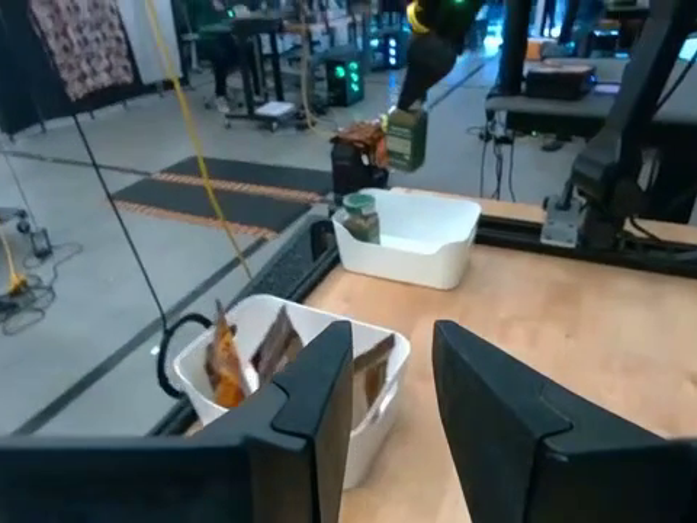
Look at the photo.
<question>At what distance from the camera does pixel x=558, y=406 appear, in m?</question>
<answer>~0.065 meters</answer>
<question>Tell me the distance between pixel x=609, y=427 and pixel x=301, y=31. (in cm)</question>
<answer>~525.2 centimeters</answer>
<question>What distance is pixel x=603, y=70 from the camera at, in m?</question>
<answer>~1.166 meters</answer>
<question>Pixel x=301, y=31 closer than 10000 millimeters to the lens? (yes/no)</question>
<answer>yes</answer>
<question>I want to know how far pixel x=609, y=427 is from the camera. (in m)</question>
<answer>~0.059 meters</answer>
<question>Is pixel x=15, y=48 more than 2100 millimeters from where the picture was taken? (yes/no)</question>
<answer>yes</answer>
